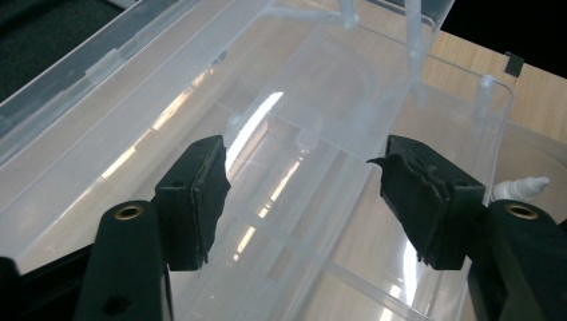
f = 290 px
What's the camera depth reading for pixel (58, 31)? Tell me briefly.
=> 52.0 inches, roughly.
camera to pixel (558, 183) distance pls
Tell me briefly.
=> Roughly 13.8 inches.
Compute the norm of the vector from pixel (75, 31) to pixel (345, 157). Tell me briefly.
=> It's about 60.6 inches.
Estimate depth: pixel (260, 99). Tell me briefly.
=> Depth: 15.2 inches.
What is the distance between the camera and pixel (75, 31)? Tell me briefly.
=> Roughly 52.2 inches from the viewpoint.
